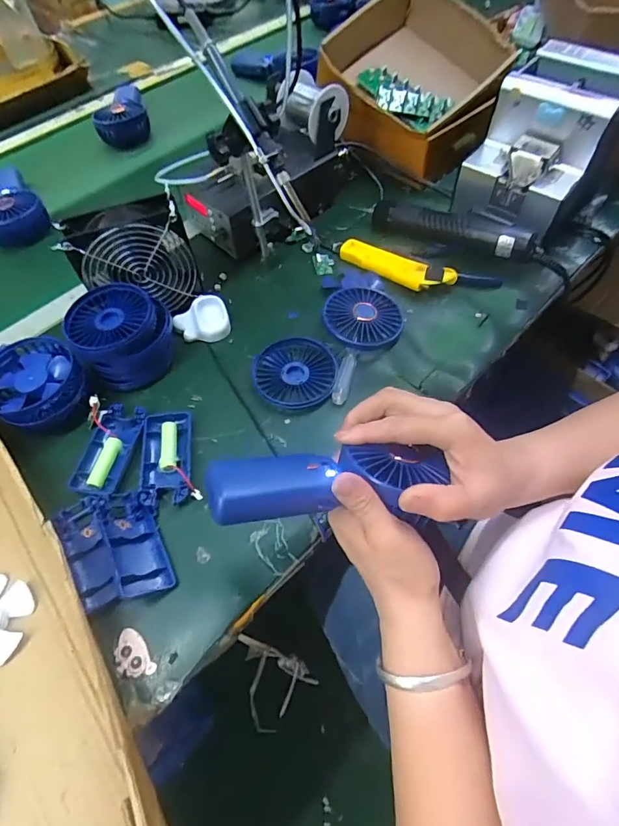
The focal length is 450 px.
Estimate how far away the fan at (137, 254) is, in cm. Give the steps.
Edge pixels: (53, 249), (180, 215)
True size parallel to the image plane: about 14.4 cm
Size in the image = sqrt((180 - 53)^2 + (249 - 215)^2) = 131 px
Depth = focal length * true size / size in the image = 450 * 14.4 / 131 = 49.5 cm
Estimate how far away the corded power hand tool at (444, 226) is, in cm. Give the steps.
Edge pixels: (372, 210), (536, 248)
True size parallel to the image plane: about 20.3 cm
Size in the image = sqrt((536 - 372)^2 + (248 - 210)^2) = 168 px
Depth = focal length * true size / size in the image = 450 * 20.3 / 168 = 54.4 cm
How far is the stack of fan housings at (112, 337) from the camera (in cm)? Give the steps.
Edge pixels: (65, 336), (174, 336)
True size parallel to the image plane: about 11.5 cm
Size in the image = 174 - 65 = 109 px
Depth = focal length * true size / size in the image = 450 * 11.5 / 109 = 47.5 cm
